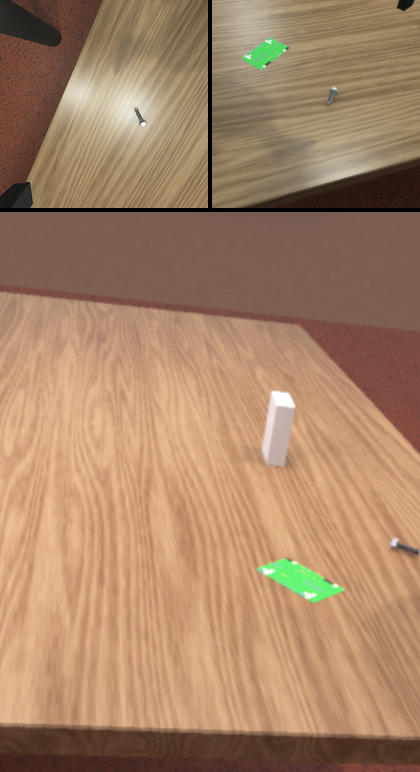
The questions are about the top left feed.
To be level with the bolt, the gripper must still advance 243 millimetres.
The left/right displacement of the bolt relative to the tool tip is 39 millimetres right.
